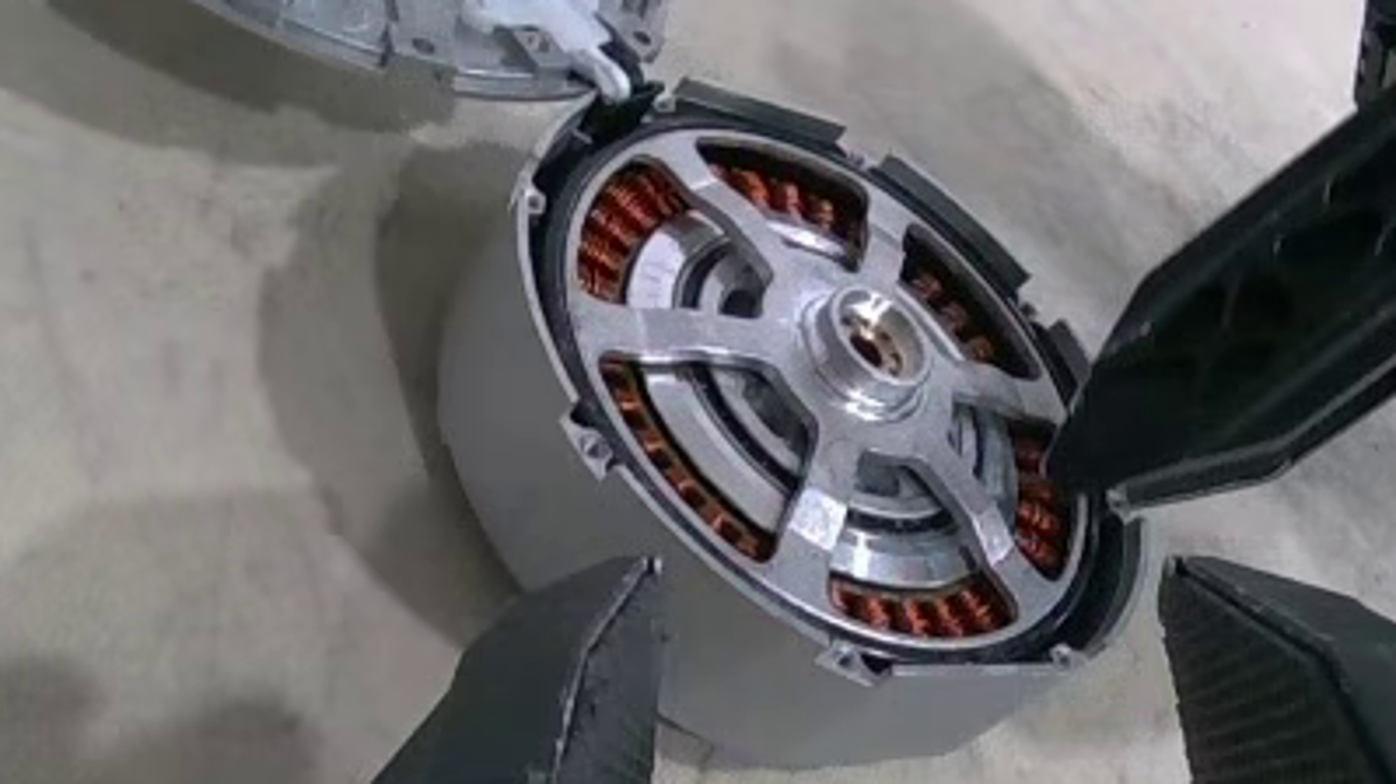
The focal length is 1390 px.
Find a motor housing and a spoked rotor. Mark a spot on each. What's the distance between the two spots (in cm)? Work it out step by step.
Motor housing: at (526, 460), depth ~ 14.2 cm
Spoked rotor: at (827, 404), depth ~ 16.0 cm
Gap across the image ~ 3.2 cm
Depth gap = 16.0 - 14.2 = 1.8 cm
Straight-line distance = sqrt(gap across the image**2 + depth gap**2) = sqrt(3.2**2 + 1.8**2) = 3.7 cm
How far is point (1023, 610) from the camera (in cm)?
16.2
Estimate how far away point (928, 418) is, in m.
0.170
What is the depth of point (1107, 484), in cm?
18.2
